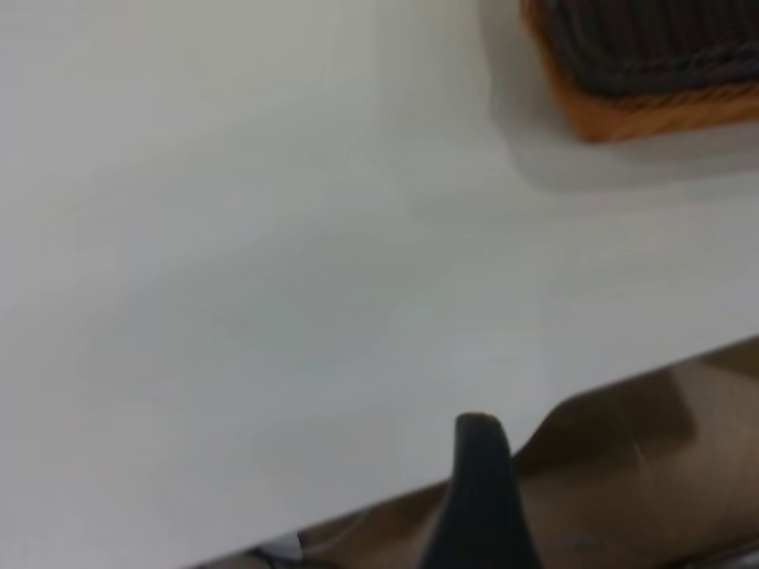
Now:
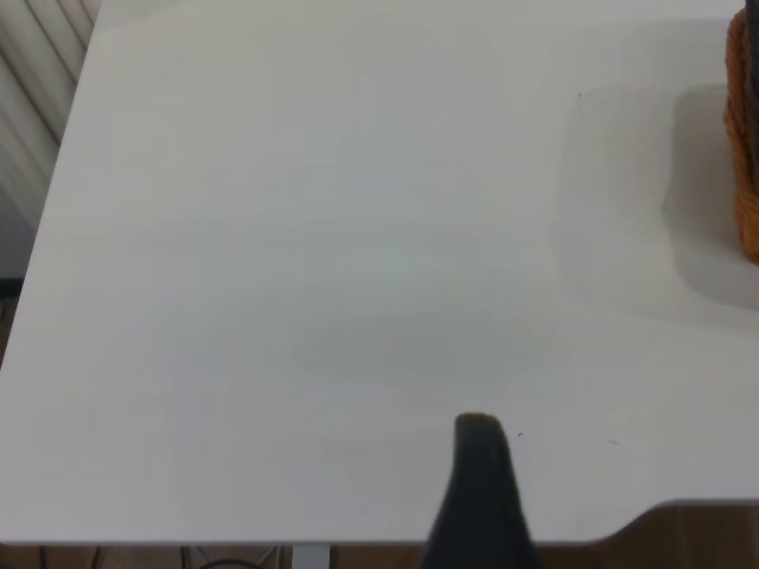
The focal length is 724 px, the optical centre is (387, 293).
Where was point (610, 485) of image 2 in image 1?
[509, 401]
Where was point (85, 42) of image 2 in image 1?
out of view
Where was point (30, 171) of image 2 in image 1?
out of view
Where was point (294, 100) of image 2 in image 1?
[79, 89]
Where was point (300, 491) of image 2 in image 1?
[216, 507]
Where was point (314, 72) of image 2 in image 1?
[91, 51]
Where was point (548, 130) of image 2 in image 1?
[359, 53]
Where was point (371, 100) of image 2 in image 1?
[164, 67]
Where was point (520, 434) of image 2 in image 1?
[414, 380]
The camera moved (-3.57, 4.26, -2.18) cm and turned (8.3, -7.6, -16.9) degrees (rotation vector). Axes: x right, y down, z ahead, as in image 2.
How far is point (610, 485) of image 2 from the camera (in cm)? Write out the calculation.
Same point in image 1: (509, 401)
Lens distortion: small
Corrected for the turn = (509, 401) rotated by (-8.3, 7.6, 16.9) degrees = (560, 563)
Disparity in y = 563 - 485 = 78 px
Pixels from centre = 563 - 293 = 270 px
Depth = (focal length * move down - pixels from centre * move ahead) / disparity = (724 * 4.26 - 270 * (-2.18)) / 78 = (3084.24 - (-588.6)) / 78 = 3672.84 / 78 = 47.1 cm
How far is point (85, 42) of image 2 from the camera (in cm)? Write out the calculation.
Same point in image 1: out of view, so can't triangulate
Estimated depth: about 70.8 cm
